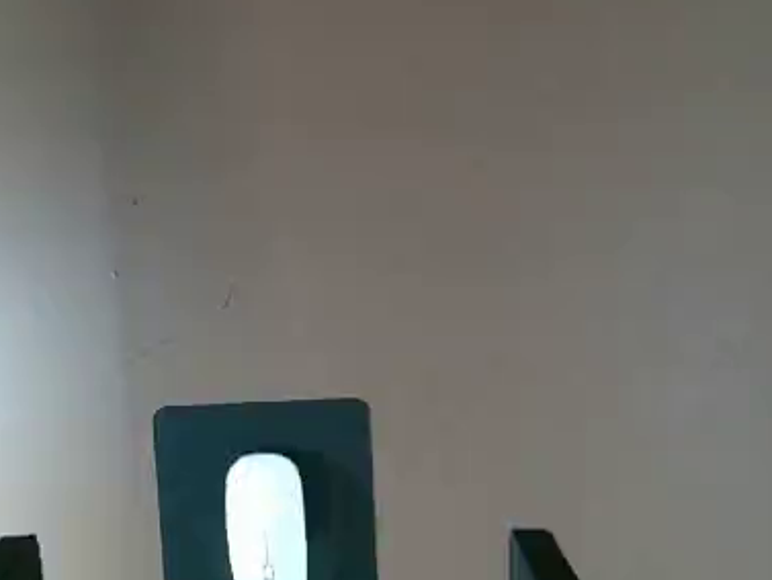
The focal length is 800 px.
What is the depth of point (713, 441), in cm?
58.9
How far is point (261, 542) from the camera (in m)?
0.580
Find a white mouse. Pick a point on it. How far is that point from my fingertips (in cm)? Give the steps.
Where the fingertips would meet: at (282, 535), depth ≈ 15.6 cm
White mouse: at (263, 499), depth ≈ 57.8 cm
Ahead = object depth − fingertip depth = 57.8 − 15.6 = 42.2 cm
Right of the fingertips ≈ -3.7 cm
Down from the fingertips ≈ 12.1 cm
Total distance = √(ahead² + right² + down²) = √(42.2² + (-3.7)² + 12.1²) = 44.1 cm
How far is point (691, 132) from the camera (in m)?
0.570
